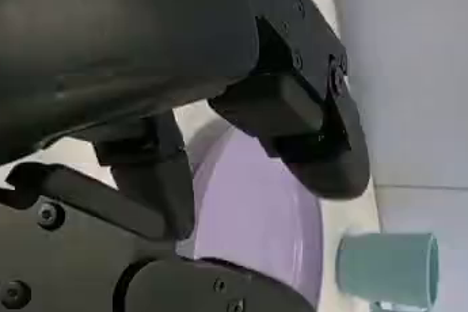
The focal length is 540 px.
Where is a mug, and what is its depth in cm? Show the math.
Location: (390, 270)
Endpoints: (337, 276), (438, 276)
Span in the image = 438 - 337 = 101 px
Real span: about 11.2 cm
Depth = focal length * real span / span in the image = 540 * 11.2 / 101 = 59.9 cm
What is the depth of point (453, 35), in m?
0.546
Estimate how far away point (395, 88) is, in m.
0.612
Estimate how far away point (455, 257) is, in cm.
71.9
